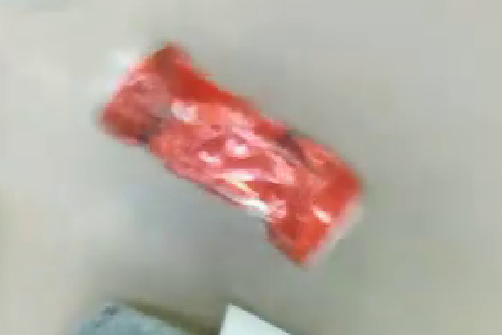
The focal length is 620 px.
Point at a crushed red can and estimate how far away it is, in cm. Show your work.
Position in the image: (207, 132)
Opposite edges: (124, 74), (346, 228)
Size in pixels = sqrt((346 - 124)**2 + (228 - 74)**2) = 270 px
Physical size ~ 11.7 cm
Distance from the camera = focal length * physical size / size in pixels = 620 * 11.7 / 270 = 26.9 cm
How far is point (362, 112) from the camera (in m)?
0.30
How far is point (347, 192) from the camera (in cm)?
26.7
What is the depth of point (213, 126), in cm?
26.7
